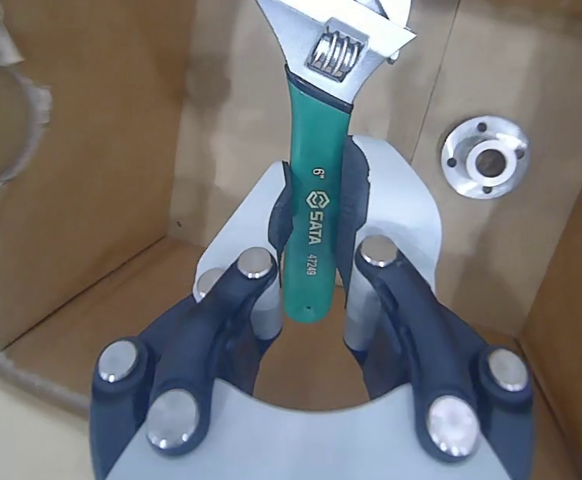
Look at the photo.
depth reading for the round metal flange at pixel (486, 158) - 8.6 in.
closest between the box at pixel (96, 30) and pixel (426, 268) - Pixel (426, 268).
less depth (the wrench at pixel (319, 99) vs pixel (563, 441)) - The wrench at pixel (319, 99).
